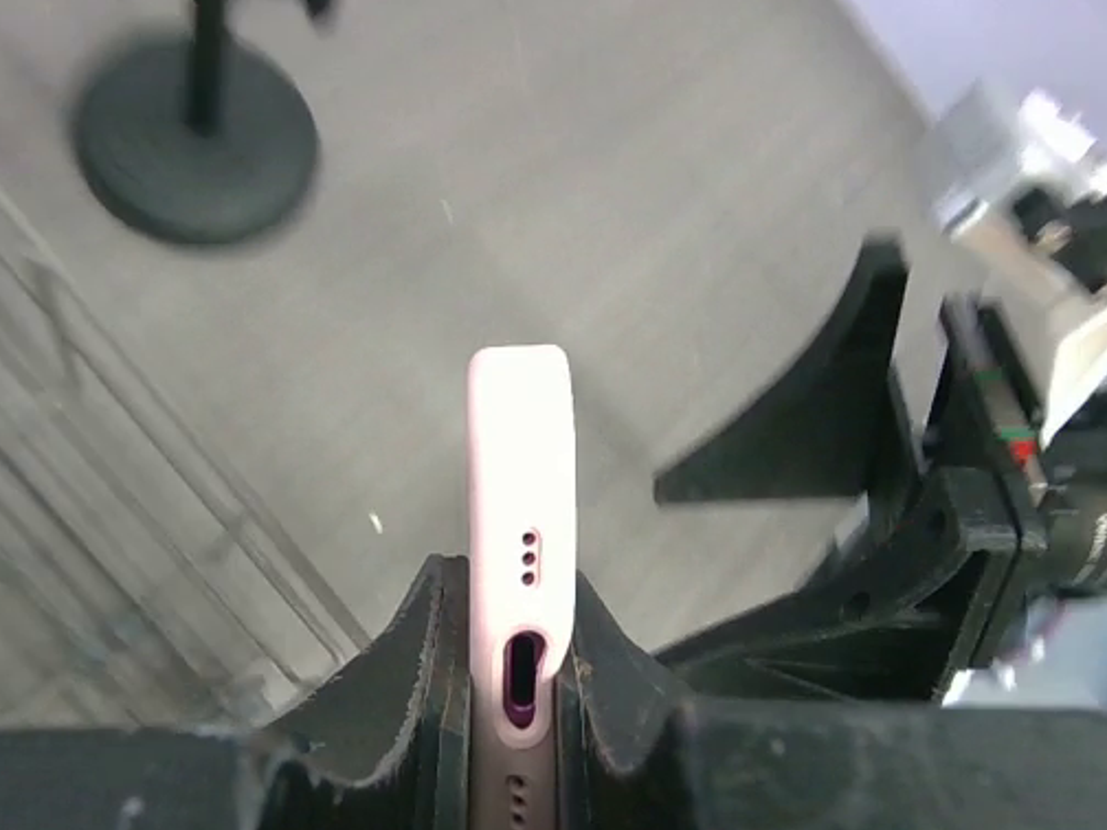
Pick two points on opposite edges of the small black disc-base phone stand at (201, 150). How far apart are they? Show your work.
True size: about 10.1 cm
Endpoints: (139, 43), (250, 235)
Apparent size = sqrt((250 - 139)^2 + (235 - 43)^2) = 222 px
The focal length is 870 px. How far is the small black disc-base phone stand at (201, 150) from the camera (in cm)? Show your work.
Depth = focal length * true size / apparent size = 870 * 10.1 / 222 = 39.6 cm
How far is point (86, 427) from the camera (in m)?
0.373
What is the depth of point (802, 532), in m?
0.513
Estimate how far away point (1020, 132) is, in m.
0.177
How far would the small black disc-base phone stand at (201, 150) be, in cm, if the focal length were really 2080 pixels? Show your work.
Depth = focal length * true size / apparent size = 2080 * 10.1 / 222 = 94.6 cm
